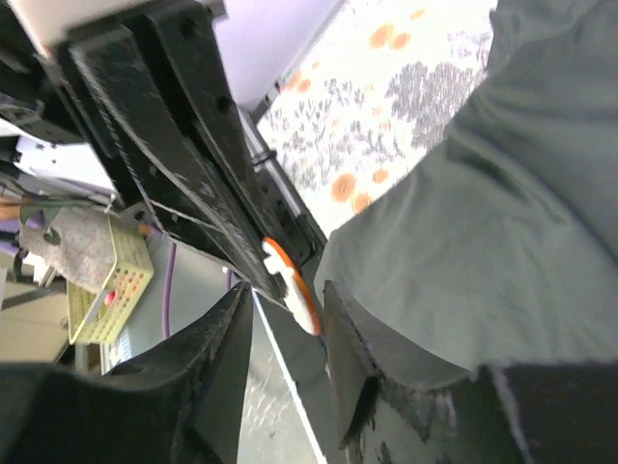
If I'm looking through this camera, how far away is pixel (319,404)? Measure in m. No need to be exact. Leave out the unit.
0.45
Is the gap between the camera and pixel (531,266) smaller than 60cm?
Yes
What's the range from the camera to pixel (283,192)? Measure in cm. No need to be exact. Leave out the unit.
60
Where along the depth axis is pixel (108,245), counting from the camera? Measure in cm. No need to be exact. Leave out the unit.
78
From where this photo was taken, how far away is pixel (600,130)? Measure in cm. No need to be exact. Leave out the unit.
35
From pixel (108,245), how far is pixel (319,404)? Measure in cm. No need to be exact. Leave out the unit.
54
